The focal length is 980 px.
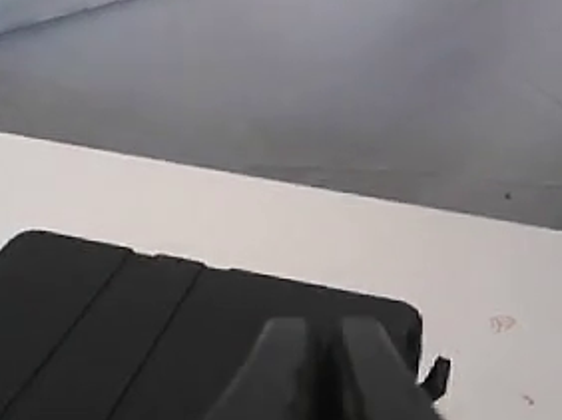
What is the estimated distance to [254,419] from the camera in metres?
0.09

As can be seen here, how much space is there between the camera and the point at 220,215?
0.67m

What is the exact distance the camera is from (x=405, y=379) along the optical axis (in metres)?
0.10

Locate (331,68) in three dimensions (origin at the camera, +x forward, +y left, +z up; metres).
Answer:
(0.979, -0.051, 0.142)

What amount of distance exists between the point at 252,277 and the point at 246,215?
7.07 inches

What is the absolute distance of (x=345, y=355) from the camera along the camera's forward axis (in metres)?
0.10

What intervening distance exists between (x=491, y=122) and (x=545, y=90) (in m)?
0.06

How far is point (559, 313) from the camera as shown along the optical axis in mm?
603

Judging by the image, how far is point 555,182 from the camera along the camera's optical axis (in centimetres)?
99.4

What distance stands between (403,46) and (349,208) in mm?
313

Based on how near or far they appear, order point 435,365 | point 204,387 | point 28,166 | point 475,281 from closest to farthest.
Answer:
point 204,387, point 435,365, point 475,281, point 28,166

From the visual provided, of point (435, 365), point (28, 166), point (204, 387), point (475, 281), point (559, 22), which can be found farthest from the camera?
point (559, 22)

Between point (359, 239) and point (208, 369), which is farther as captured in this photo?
point (359, 239)

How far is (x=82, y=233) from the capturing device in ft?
2.05

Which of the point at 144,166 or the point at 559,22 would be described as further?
the point at 559,22

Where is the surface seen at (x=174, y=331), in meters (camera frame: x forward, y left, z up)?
(0.444, 0.048, -0.054)

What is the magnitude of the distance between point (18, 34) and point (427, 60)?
42.1 centimetres

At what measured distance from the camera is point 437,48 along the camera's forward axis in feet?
3.13

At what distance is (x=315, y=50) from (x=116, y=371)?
24.05 inches

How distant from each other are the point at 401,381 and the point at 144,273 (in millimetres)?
394

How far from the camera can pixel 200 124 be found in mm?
1029

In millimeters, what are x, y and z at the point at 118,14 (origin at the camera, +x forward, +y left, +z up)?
(991, 164, 198)

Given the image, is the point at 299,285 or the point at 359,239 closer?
the point at 299,285
